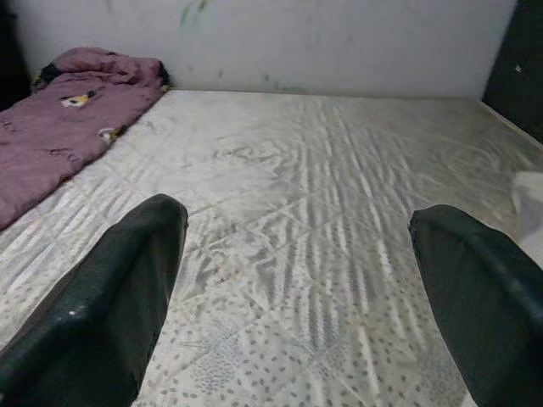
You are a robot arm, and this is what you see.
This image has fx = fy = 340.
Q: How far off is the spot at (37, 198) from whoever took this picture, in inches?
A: 29.5 in
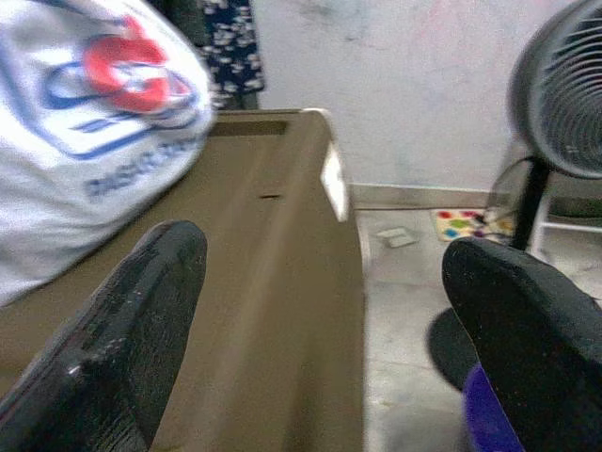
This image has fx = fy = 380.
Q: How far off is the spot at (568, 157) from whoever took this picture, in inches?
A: 22.2 in
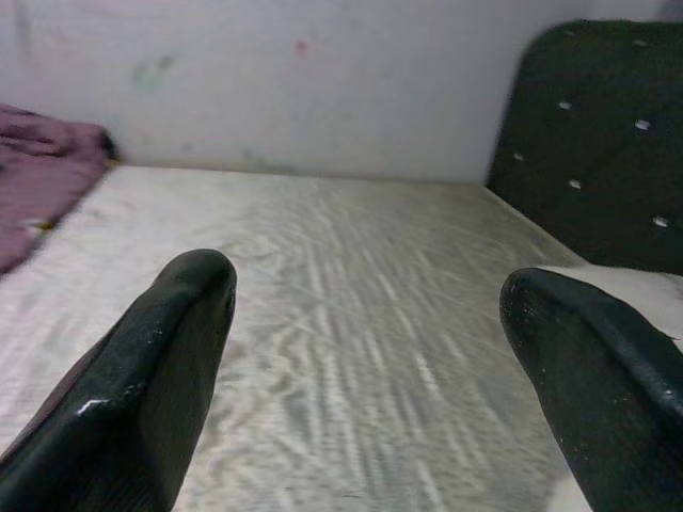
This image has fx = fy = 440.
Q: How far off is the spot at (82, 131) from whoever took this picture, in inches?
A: 46.8 in
